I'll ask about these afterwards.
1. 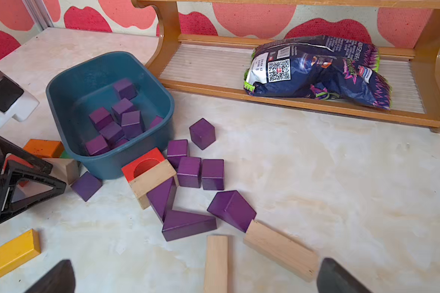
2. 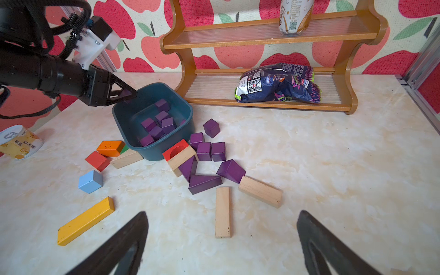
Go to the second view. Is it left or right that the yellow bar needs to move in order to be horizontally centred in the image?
right

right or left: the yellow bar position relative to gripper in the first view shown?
left

